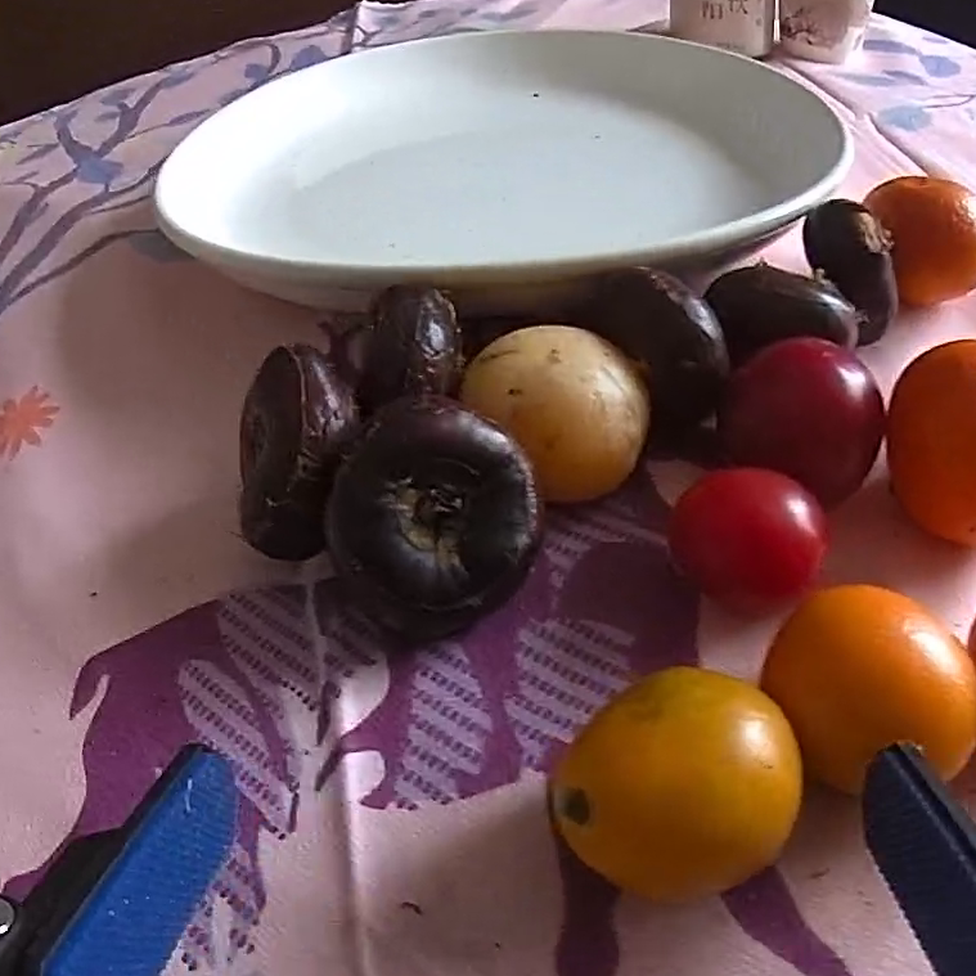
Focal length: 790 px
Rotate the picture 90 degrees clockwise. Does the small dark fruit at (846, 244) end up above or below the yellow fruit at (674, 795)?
below
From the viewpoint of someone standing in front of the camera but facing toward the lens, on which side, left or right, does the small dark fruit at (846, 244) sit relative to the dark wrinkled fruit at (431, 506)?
left
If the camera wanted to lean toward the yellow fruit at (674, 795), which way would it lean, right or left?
right
